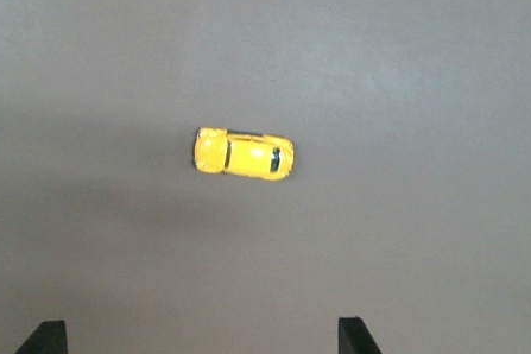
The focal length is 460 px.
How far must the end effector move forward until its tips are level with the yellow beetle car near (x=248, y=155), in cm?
About 30.9 centimeters, forward only.
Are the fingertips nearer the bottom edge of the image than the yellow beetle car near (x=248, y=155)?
Yes.
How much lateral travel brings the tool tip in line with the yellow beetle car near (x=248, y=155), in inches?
Approximately 1.1 inches to the right.
